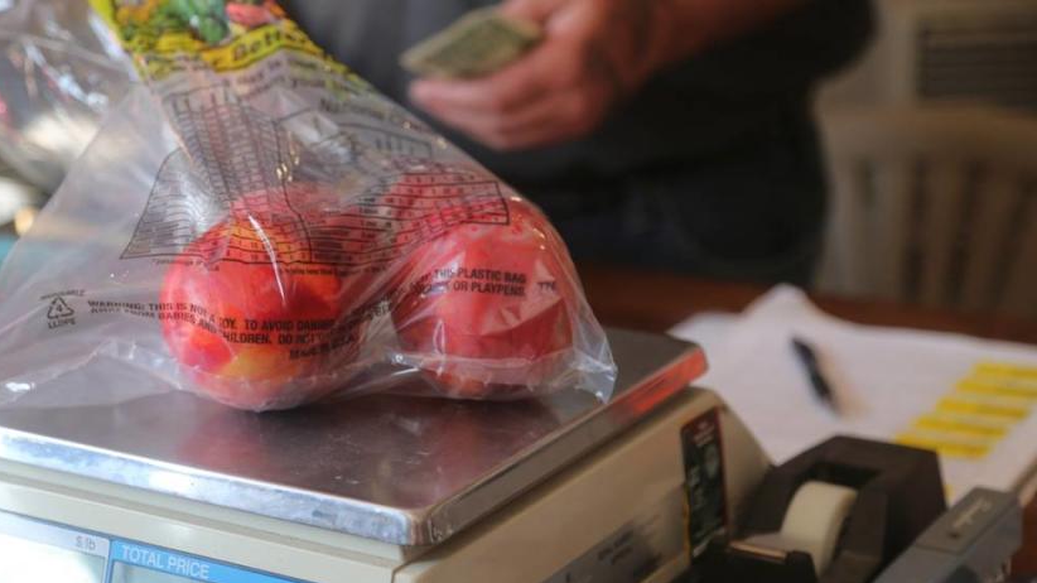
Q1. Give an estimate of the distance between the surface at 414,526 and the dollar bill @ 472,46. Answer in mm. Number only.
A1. 774

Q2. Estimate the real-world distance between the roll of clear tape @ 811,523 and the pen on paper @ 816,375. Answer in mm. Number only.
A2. 364

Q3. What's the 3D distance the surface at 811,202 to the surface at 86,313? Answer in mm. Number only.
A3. 1050

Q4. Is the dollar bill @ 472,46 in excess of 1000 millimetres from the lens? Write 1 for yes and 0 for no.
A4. 1

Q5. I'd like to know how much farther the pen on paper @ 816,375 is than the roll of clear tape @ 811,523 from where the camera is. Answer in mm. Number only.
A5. 350

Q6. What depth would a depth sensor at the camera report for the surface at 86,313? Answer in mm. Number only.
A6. 1069

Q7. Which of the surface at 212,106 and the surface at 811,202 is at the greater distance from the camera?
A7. surface at 811,202

